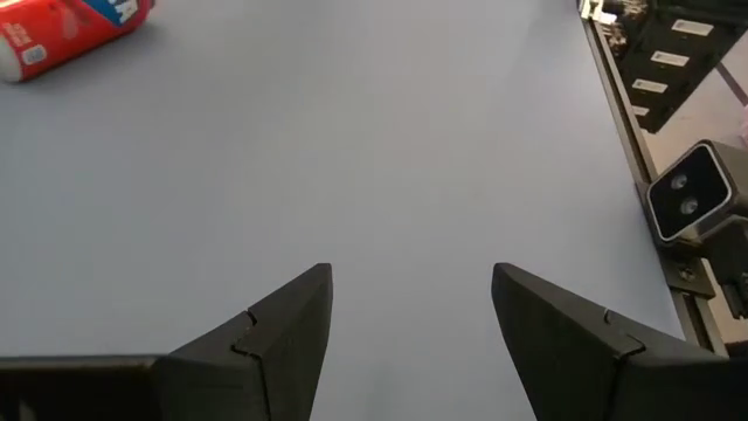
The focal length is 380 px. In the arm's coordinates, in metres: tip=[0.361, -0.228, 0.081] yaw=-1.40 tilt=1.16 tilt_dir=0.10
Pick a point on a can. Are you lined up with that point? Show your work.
Can: at (53, 29)
Going straight down, the gripper lands at: (371, 385)
Gap right in the image ≈ -0.225 m
Gap up in the image ≈ 0.198 m
Image right, in the arm's axes = (cos(yaw), sin(yaw)) = (cos(-1.40), sin(-1.40)) = (0.170, -0.985)
Image up, in the arm's axes = (-sin(yaw), cos(yaw)) = (0.985, 0.170)
Move = gap right · image right + gap up · image up = -0.225 · (0.170, -0.985) + 0.198 · (0.985, 0.170) = (0.157, 0.255) m
New position = tip + move = (0.361, -0.228) + (0.157, 0.255) = (0.518, 0.027) m
Length of the move = √(0.157² + 0.255²) = 0.299 m
Lined up (within 0.02 m)? 0.299 ≥ 0.02, so no
